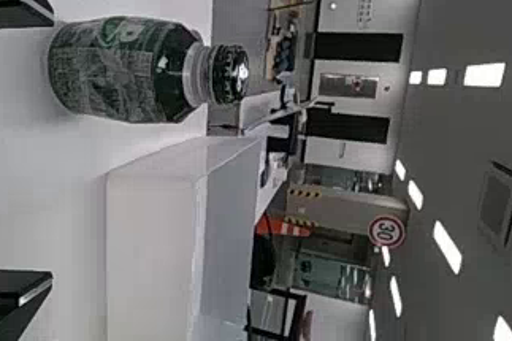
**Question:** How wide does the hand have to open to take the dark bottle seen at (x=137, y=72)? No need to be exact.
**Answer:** Close to 6 centimeters.

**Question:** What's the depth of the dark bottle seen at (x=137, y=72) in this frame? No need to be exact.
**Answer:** 21 centimeters or so.

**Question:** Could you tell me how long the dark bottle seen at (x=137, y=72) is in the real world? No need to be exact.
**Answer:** 13 centimeters.

